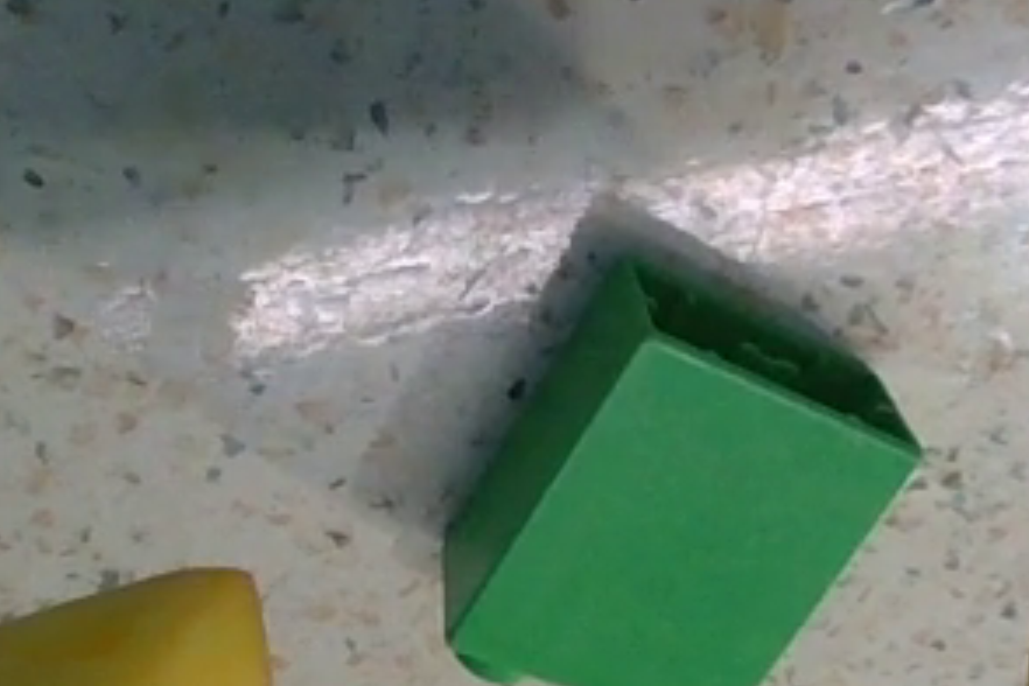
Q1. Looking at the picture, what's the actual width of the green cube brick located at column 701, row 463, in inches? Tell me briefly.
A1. 1.3 inches or so.

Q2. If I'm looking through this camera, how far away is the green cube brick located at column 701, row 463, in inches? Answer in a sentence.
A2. It's roughly 4.9 inches from the lens.

